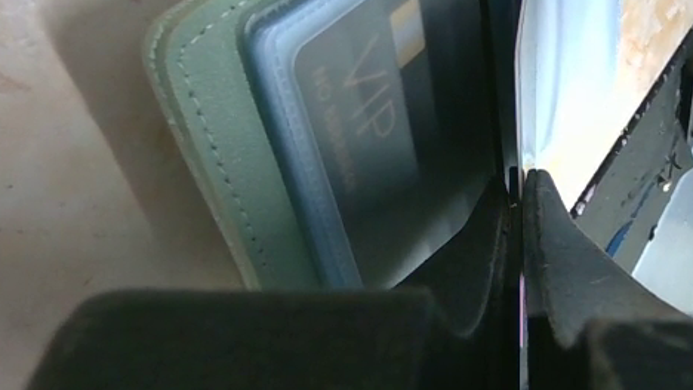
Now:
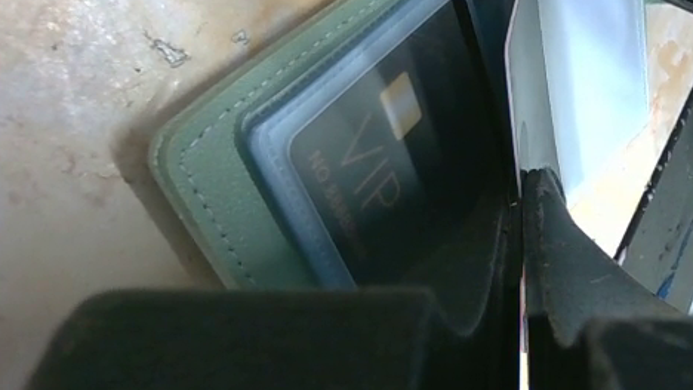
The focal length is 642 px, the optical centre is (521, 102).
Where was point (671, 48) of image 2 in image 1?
[668, 0]
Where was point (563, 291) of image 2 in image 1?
on the gripper
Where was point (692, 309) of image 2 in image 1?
[640, 266]
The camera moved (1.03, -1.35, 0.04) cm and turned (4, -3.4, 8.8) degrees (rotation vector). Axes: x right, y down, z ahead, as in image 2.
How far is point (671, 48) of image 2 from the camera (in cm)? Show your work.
In image 1: (668, 0)
Lens distortion: small
Without the rotation = (668, 0) rotated by (-4, 3.4, -8.8) degrees = (693, 20)
Parallax in y = 20 - 48 = -28 px
Pixels from centre = 20 - 102 = -82 px
Depth = (focal length · move down - pixels from centre · move ahead) / parallax = (642 · (-1.35) - (-82) · 0.04) / (-28) = (-866.7 - (-3.28)) / (-28) = -863.42 / (-28) = 30.8 cm
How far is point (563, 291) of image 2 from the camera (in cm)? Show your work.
In image 1: it moves with the camera, so can't triangulate
Estimated depth ≈ 8.0 cm
